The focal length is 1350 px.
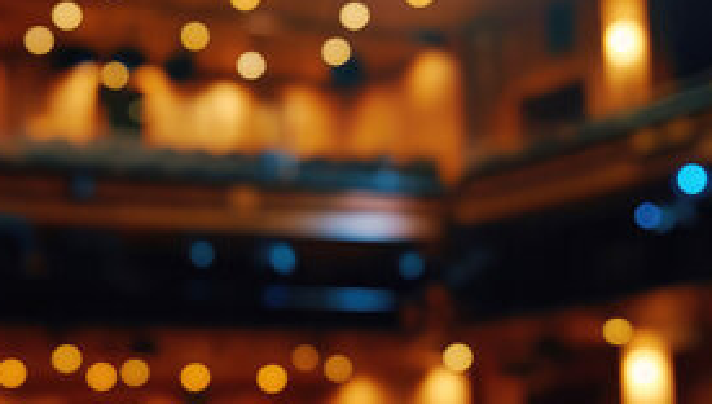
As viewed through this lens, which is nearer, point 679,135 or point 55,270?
point 679,135

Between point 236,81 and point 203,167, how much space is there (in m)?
3.68

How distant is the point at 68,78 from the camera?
16362 millimetres

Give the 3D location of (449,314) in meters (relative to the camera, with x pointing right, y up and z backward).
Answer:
(0.95, -1.15, -13.76)

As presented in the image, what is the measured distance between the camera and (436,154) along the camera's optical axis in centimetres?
1585

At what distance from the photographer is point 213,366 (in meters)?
15.2

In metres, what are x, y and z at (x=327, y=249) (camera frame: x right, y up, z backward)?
(-0.31, -0.52, -14.64)

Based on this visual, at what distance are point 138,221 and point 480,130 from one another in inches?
176

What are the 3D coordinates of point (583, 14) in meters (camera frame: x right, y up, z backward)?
(2.44, 2.01, -14.37)

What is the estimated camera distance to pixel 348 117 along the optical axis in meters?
17.4

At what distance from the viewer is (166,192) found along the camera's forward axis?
13.3 m

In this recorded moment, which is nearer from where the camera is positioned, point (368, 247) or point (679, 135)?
point (679, 135)

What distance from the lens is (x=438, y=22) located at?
15523 millimetres

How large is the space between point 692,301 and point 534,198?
82.1 inches

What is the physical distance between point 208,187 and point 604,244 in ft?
13.0

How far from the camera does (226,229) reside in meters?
13.4

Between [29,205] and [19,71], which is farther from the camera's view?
[19,71]

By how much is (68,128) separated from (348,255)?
13.1 feet

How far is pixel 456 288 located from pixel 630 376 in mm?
1901

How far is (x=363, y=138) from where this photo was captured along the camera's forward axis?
17085 mm

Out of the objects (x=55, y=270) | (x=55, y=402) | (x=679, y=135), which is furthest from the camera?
(x=55, y=402)

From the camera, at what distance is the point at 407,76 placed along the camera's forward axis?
16540 millimetres

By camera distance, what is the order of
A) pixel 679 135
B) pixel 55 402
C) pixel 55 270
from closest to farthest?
pixel 679 135 → pixel 55 270 → pixel 55 402
